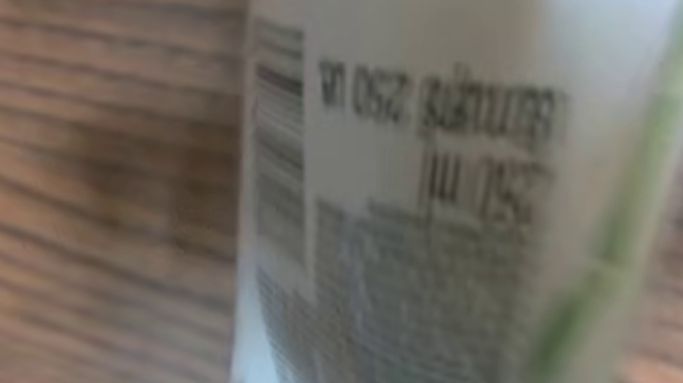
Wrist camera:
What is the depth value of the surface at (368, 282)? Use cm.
approx. 9.6cm
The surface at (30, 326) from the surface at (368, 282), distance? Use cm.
approx. 7.7cm
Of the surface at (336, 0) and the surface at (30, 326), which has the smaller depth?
the surface at (336, 0)
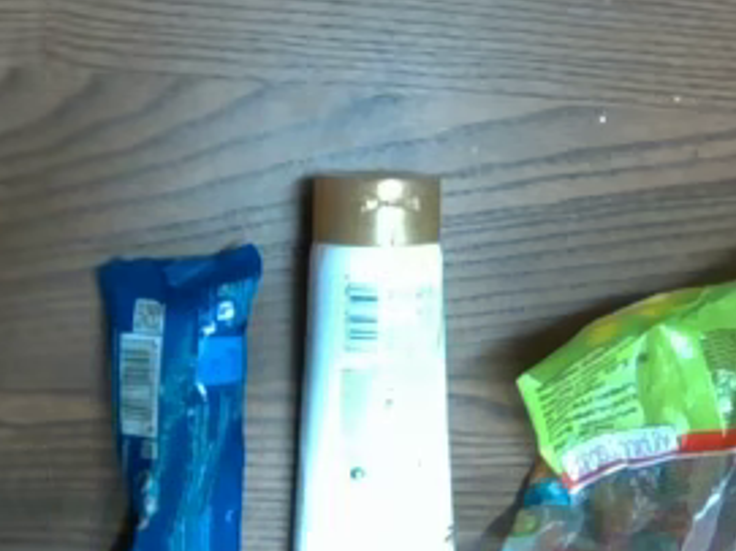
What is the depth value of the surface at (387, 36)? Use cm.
approx. 36.1cm
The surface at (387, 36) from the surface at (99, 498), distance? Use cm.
approx. 21.6cm
